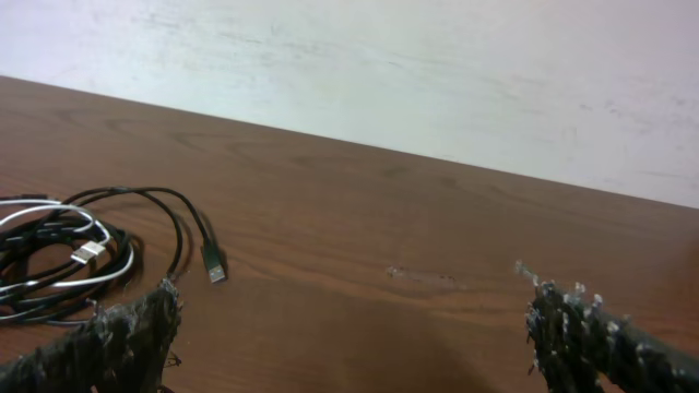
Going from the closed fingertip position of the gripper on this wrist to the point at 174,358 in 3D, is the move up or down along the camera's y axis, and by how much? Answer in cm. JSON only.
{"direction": "down", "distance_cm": 8.3}

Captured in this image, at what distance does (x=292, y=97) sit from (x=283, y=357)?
0.45 m

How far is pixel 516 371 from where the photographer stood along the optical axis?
11.12 inches

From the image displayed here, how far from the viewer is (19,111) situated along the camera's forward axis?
0.55 m

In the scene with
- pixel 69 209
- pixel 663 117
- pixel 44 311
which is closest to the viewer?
pixel 44 311

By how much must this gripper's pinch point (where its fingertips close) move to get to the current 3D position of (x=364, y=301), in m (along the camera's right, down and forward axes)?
(0.017, 0.062, 0.227)

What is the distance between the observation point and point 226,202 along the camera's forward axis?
1.381 ft

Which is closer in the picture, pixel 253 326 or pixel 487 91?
pixel 253 326

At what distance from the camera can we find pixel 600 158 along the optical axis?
578mm

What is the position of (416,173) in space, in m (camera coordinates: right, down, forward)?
(0.112, -0.035, 0.562)

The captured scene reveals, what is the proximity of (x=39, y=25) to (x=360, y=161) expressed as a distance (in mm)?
601

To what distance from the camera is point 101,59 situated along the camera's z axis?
2.033 feet

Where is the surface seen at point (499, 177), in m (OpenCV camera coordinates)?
(0.256, -0.029, 0.590)

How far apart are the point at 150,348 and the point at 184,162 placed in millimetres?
454

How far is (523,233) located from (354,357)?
298 millimetres

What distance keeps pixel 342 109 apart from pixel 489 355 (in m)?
0.43

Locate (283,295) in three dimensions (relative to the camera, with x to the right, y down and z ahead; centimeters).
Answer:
(-5.6, 8.9, 31.5)

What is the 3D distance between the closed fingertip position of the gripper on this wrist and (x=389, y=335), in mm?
219

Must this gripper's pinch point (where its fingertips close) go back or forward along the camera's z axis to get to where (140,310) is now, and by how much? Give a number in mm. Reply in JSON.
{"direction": "back", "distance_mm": 19}

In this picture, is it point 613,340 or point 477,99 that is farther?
point 477,99

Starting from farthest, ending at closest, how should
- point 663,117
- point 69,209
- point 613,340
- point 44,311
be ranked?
point 663,117
point 69,209
point 44,311
point 613,340

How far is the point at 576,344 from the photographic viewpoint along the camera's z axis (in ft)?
0.27

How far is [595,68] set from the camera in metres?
0.52

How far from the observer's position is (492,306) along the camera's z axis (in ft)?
1.11

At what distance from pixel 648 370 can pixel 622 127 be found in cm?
63.0

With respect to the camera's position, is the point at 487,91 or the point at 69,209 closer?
the point at 69,209

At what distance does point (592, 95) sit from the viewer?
532 millimetres
